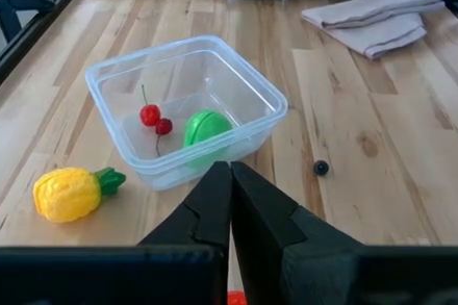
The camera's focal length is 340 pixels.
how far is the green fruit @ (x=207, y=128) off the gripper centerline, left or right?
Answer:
Roughly 0.3 inches to the left.
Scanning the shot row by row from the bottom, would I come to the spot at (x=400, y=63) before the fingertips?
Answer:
No.
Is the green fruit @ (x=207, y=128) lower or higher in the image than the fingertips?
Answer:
In the image, the green fruit @ (x=207, y=128) appears higher than the fingertips.
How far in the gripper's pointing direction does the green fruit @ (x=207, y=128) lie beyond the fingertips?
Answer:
8.7 inches forward.
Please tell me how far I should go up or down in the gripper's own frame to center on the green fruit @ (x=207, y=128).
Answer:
Go 2.7 inches down.
